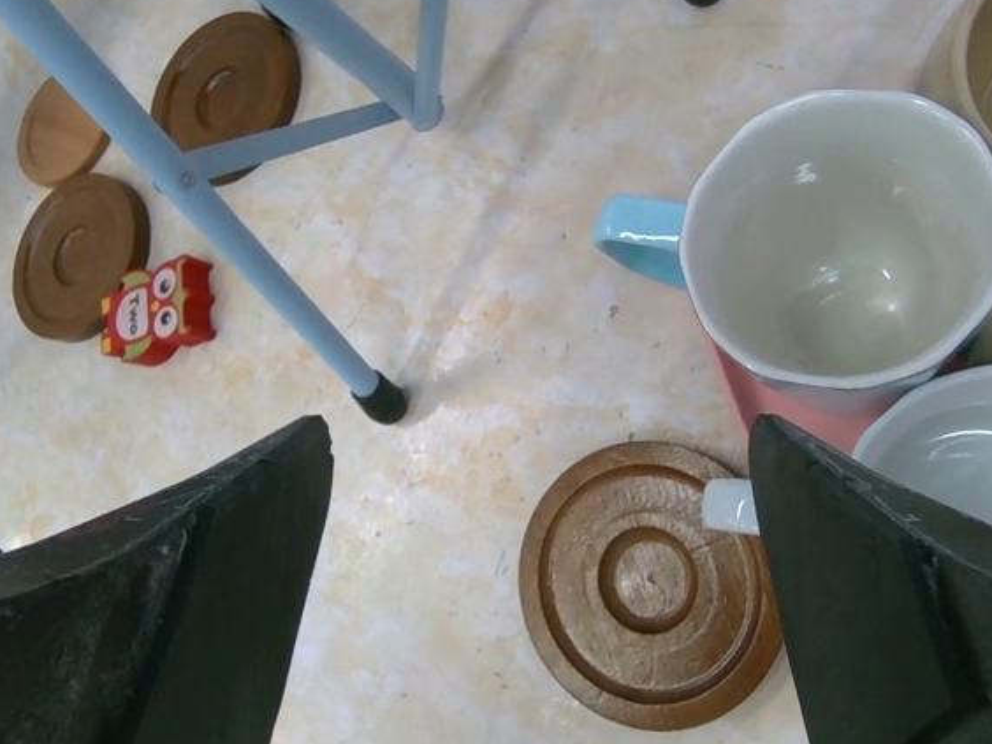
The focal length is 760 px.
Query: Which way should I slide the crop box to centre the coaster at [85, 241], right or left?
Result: Left
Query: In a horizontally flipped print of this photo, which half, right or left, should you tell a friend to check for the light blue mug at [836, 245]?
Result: Left
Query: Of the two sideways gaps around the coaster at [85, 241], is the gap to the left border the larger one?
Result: No
